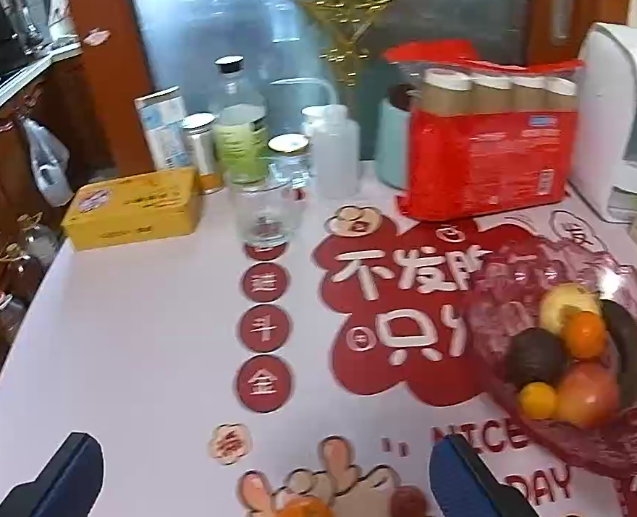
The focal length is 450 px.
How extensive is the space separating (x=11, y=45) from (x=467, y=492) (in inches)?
85.02

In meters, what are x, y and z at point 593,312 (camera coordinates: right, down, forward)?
(0.277, 0.043, 0.383)

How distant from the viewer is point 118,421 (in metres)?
0.367

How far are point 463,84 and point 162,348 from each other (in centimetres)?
45.2

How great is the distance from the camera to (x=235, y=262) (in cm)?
53.3

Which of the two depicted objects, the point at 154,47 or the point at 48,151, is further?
the point at 48,151

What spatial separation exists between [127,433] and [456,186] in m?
0.472

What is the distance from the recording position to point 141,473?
329 millimetres

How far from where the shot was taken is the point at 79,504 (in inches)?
3.19

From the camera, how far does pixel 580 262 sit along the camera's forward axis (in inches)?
17.62

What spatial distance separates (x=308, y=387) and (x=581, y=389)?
9.88 inches

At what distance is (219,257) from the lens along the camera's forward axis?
21.30 inches

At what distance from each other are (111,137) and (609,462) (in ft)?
2.474

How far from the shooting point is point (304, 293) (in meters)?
0.491

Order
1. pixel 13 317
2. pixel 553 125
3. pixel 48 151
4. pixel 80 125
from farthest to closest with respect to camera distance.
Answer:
pixel 80 125
pixel 48 151
pixel 13 317
pixel 553 125

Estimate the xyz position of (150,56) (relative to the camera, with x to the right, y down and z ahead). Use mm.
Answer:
(-244, -318, 598)

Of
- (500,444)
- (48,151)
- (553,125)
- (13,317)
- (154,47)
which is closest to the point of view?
(500,444)

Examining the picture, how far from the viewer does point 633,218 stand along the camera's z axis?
581 mm

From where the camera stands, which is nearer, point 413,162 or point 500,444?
point 500,444

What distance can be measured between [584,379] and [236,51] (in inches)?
24.22

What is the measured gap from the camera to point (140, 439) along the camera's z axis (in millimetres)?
354

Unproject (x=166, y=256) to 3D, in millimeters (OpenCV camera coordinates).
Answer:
(-192, -5, 544)

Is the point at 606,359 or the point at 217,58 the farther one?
the point at 217,58
